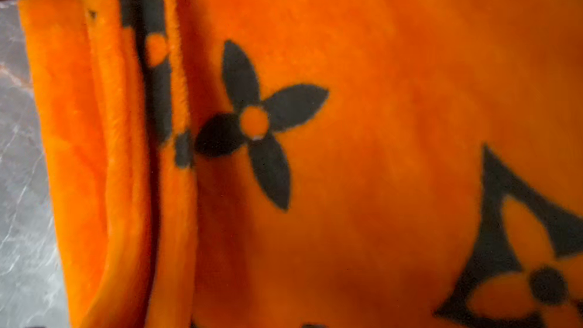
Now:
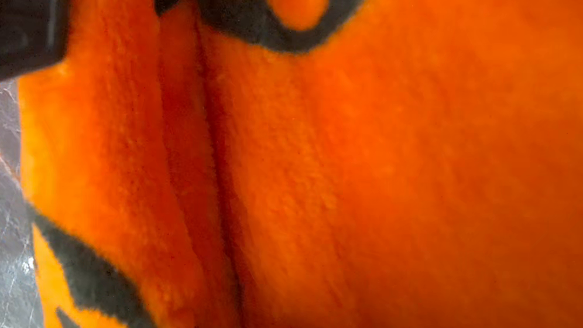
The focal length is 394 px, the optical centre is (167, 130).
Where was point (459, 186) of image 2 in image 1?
[479, 9]
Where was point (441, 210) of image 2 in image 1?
[470, 24]
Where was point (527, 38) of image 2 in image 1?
out of view
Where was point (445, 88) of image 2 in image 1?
out of view
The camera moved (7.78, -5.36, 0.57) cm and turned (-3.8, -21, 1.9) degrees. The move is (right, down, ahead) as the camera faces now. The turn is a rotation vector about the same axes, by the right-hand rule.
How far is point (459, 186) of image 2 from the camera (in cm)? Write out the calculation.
Match in image 1: (479, 9)
Lens distortion: small, but non-square pixels can throw off triangulation
Depth ≈ 6.9 cm
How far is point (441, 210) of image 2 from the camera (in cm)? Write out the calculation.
Match in image 1: (470, 24)
Lens distortion: small, but non-square pixels can throw off triangulation
Depth ≈ 7.1 cm
